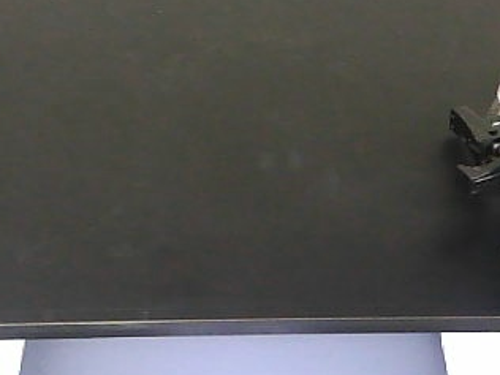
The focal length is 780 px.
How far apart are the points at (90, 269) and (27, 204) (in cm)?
8.1
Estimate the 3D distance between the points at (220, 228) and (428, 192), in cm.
17.1
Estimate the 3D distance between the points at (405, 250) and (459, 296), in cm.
5.2
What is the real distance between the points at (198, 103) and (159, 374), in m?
0.78
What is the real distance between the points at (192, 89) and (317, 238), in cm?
19.4
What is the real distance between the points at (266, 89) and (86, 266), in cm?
23.0
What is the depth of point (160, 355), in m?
1.35
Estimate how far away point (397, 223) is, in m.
0.61
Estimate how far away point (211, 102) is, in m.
0.70
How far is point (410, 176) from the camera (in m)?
0.64
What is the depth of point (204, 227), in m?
0.61
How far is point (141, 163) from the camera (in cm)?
65.2
